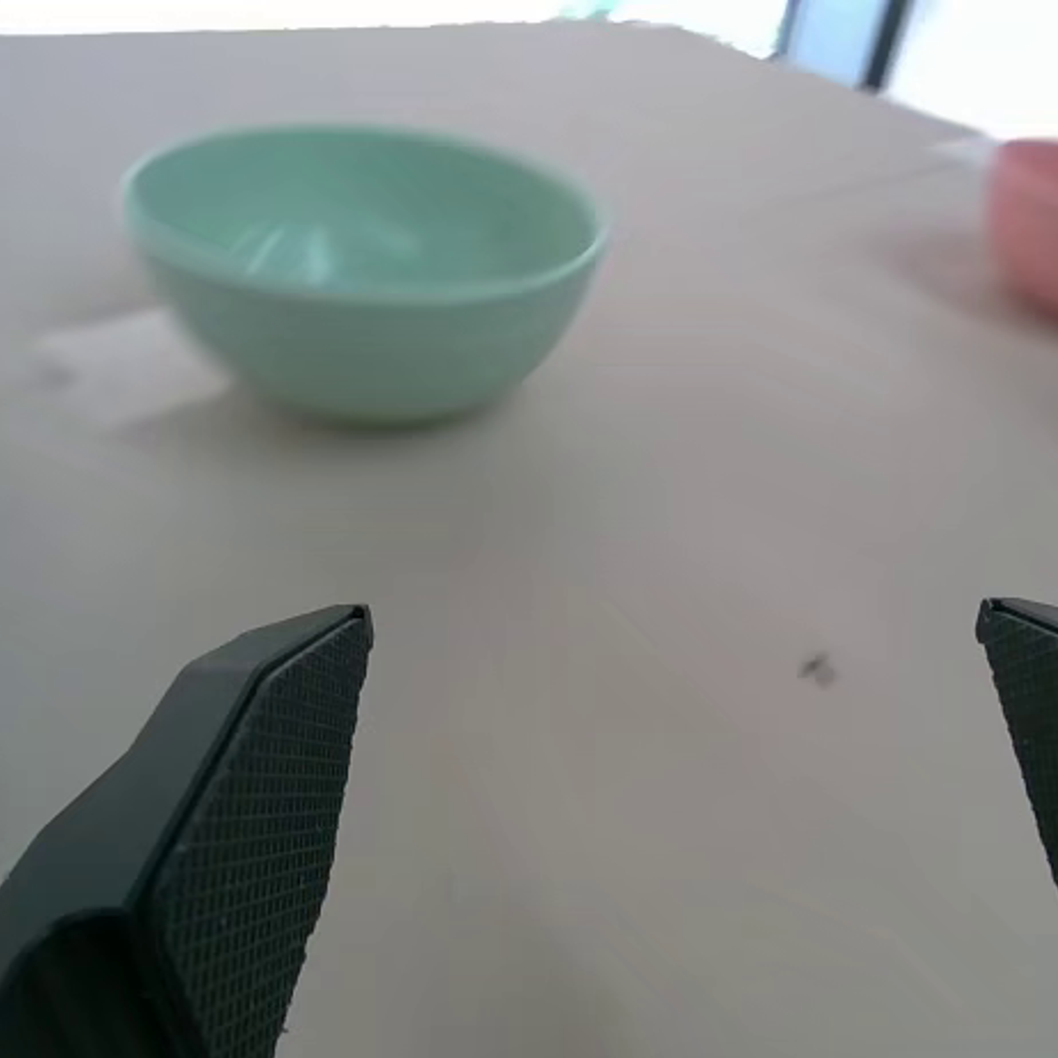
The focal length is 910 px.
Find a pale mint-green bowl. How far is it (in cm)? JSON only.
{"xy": [429, 262], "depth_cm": 32.8}
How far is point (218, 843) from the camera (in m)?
0.06
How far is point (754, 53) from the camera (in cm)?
85.0
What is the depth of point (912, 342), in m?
0.38
